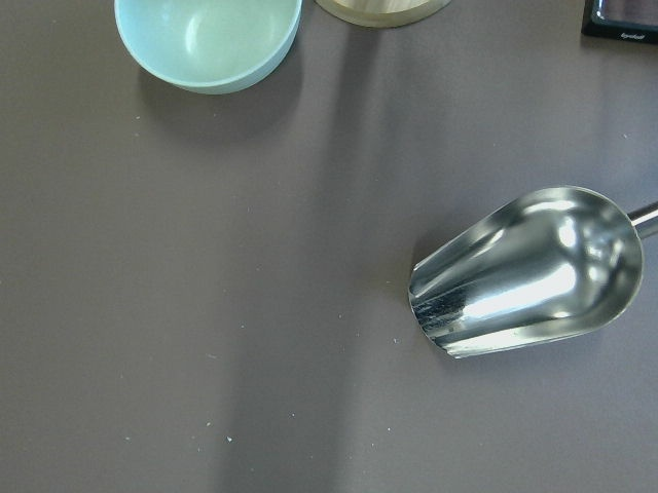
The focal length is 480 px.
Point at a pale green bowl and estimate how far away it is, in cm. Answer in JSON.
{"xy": [209, 46], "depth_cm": 37.9}
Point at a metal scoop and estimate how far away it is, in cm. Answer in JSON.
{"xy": [547, 269], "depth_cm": 30.9}
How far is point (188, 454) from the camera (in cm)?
35.5
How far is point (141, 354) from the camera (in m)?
0.366
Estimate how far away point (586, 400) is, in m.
0.333
